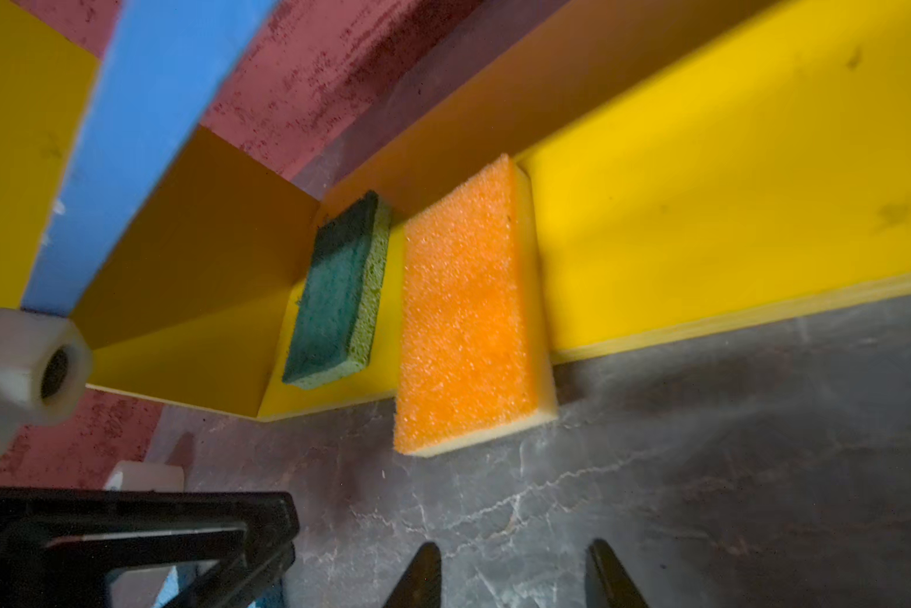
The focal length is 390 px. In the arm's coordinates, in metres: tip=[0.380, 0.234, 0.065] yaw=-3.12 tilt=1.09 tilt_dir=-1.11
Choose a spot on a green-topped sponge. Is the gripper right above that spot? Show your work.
Green-topped sponge: pixel (333, 333)
Going straight down, the gripper lands at: (599, 559)
Error right in the image ≈ -0.137 m
Error up in the image ≈ 0.110 m
Image right, in the arm's axes = (cos(yaw), sin(yaw)) = (cos(-3.12), sin(-3.12)) = (-1.000, -0.022)
Image up, in the arm's axes = (-sin(yaw), cos(yaw)) = (0.022, -1.000)
Move = error right × image right + error up × image up = -0.137 × (-1.000, -0.022) + 0.110 × (0.022, -1.000) = (0.139, -0.107) m
Target = tip + move = (0.380, 0.234) + (0.139, -0.107) = (0.519, 0.127) m
Distance to move = √(0.139² + (-0.107)²) = 0.175 m
Lined up (within 0.02 m)? 0.175 ≥ 0.02, so no
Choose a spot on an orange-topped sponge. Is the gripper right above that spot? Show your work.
Orange-topped sponge: pixel (476, 389)
Going straight down, the gripper lands at: (599, 559)
Error right in the image ≈ -0.026 m
Error up in the image ≈ 0.053 m
Image right, in the arm's axes = (cos(yaw), sin(yaw)) = (cos(-3.12), sin(-3.12)) = (-1.000, -0.022)
Image up, in the arm's axes = (-sin(yaw), cos(yaw)) = (0.022, -1.000)
Move = error right × image right + error up × image up = -0.026 × (-1.000, -0.022) + 0.053 × (0.022, -1.000) = (0.027, -0.052) m
Target = tip + move = (0.380, 0.234) + (0.027, -0.052) = (0.407, 0.182) m
Distance to move = √(0.027² + (-0.052)²) = 0.059 m
Lined up (within 0.02 m)? 0.059 ≥ 0.02, so no
